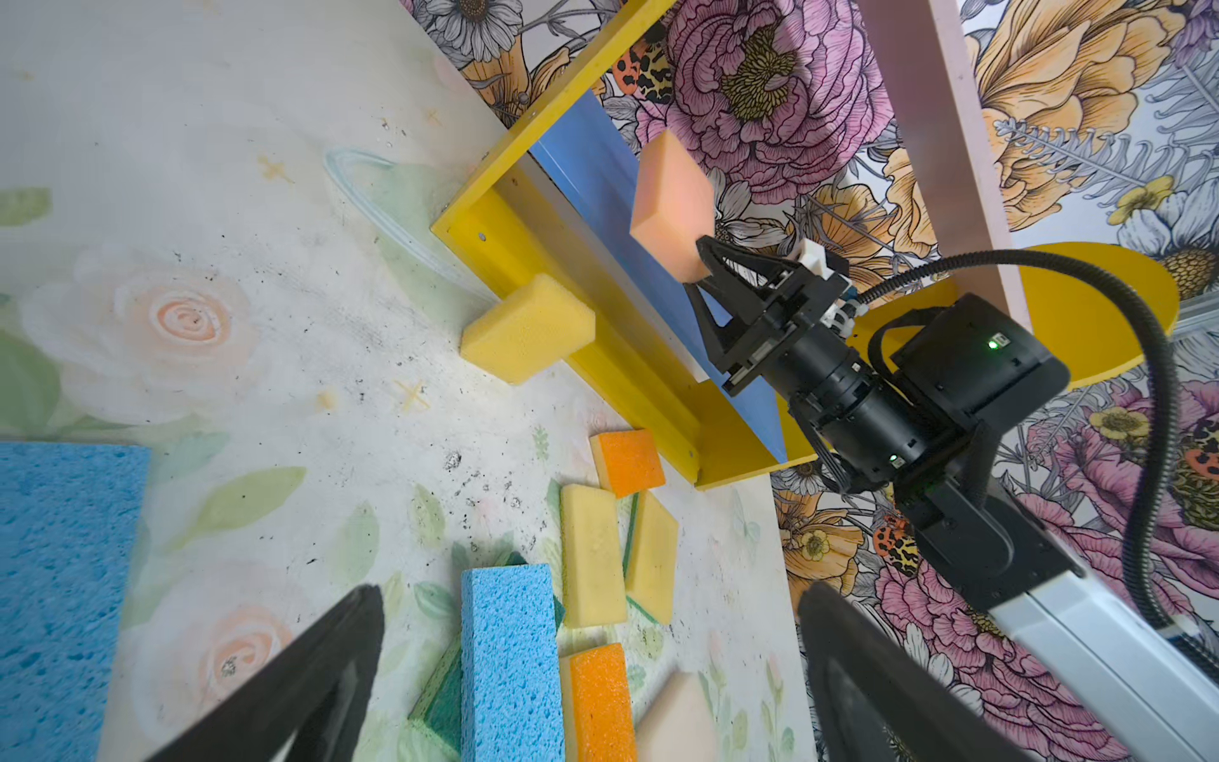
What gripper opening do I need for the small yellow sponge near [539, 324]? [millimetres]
About 71 millimetres, judging by the image.
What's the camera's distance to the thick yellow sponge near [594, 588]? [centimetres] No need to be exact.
Maybe 40 centimetres.
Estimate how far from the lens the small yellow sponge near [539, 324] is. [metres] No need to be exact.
The camera is 0.36 metres from the small yellow sponge near [539, 324].
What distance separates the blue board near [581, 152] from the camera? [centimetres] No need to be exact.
41 centimetres, roughly.
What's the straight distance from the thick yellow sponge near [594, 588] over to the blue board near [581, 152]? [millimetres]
I get 386 millimetres.
